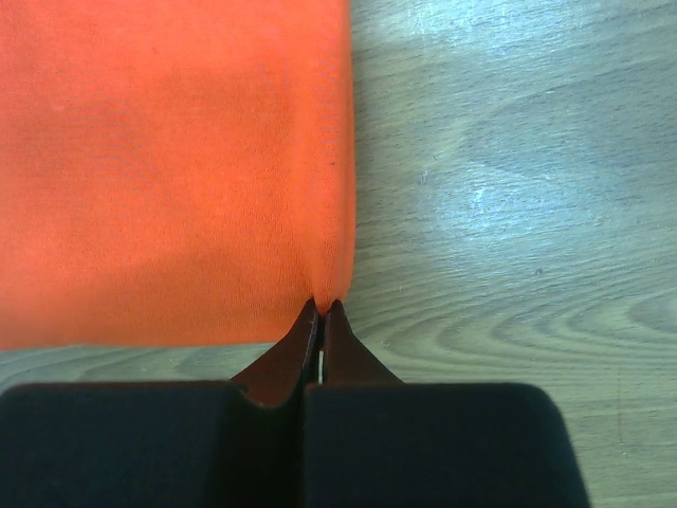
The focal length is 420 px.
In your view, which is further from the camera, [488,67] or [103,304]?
[103,304]

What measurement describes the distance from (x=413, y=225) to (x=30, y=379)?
17.6 cm

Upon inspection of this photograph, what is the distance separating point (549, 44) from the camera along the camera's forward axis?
11.6 cm

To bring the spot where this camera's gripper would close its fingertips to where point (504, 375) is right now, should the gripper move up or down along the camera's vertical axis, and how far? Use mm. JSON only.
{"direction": "down", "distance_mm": 26}

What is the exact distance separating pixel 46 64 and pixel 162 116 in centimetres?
3.6

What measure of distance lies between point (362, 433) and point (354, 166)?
107 millimetres

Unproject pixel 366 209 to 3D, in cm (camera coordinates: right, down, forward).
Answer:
(0.8, -1.6, 13.8)

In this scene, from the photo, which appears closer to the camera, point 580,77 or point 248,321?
point 580,77

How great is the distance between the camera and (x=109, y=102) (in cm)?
12.5

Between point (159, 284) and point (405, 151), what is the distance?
96 mm

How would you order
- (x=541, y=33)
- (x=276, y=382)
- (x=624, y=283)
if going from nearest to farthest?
(x=276, y=382)
(x=541, y=33)
(x=624, y=283)

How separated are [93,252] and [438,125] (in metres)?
0.12

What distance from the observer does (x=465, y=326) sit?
0.15m

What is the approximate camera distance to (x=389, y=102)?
12.5cm

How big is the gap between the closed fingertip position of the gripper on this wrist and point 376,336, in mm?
23

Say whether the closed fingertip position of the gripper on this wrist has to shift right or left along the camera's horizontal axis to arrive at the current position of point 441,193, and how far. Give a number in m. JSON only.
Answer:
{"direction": "right", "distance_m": 0.038}

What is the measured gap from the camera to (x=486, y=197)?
133mm

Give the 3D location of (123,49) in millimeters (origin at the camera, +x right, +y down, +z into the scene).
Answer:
(-63, -60, 119)

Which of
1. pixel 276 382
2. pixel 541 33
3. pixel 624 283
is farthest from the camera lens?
pixel 624 283

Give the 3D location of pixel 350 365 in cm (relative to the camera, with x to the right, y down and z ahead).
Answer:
(0.2, 2.3, 8.9)

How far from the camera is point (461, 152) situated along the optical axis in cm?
12.9

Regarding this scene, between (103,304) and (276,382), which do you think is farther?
(103,304)

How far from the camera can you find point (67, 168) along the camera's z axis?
13.4cm

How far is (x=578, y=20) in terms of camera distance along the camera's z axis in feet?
0.37

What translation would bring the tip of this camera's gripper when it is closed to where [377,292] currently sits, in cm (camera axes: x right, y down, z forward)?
(1.9, -0.7, 0.0)

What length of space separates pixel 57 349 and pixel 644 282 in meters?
0.23

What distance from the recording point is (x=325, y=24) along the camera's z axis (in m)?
0.11
